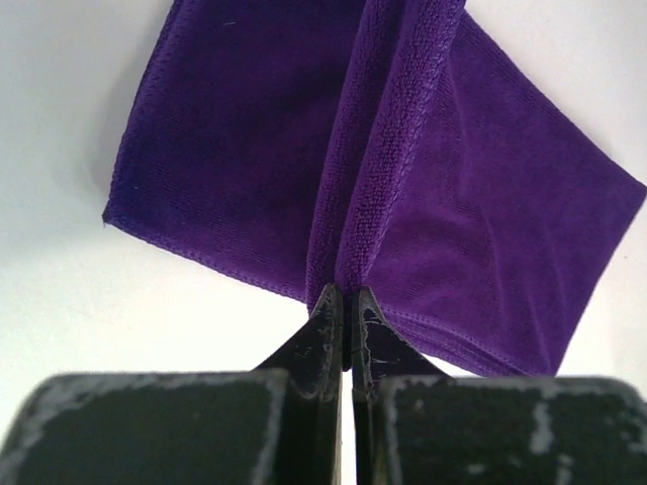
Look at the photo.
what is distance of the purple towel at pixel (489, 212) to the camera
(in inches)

9.8

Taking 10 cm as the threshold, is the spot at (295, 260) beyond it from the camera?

yes

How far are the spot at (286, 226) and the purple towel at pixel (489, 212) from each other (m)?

0.124

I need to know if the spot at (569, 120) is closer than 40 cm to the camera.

yes

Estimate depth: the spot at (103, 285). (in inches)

7.5

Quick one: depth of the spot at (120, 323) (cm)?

19.4

